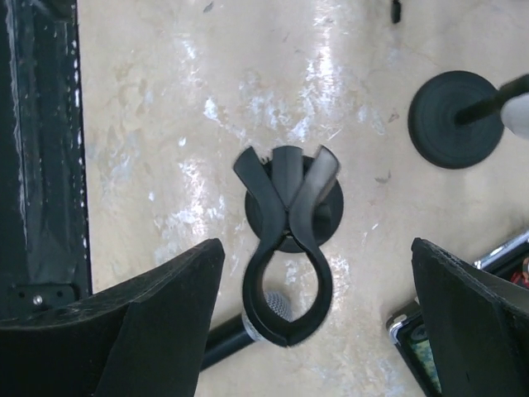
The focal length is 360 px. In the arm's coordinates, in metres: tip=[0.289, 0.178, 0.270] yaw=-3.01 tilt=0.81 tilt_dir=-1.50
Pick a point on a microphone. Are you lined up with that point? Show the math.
Microphone: at (233, 335)
Where the gripper would land, going straight down: (311, 256)
Gap right in the image ≈ -0.075 m
Gap up in the image ≈ -0.120 m
Image right, in the arm's axes = (cos(yaw), sin(yaw)) = (cos(-3.01), sin(-3.01)) = (-0.991, -0.131)
Image up, in the arm's axes = (-sin(yaw), cos(yaw)) = (0.131, -0.991)
Move = gap right × image right + gap up × image up = -0.075 × (-0.991, -0.131) + (-0.120) × (0.131, -0.991) = (0.059, 0.129) m
Goal = tip + move = (0.289, 0.178) + (0.059, 0.129) = (0.348, 0.307) m
Length of the move = √(0.059² + 0.129²) = 0.142 m
Lined up (within 0.02 m)? 0.142 ≥ 0.02, so no
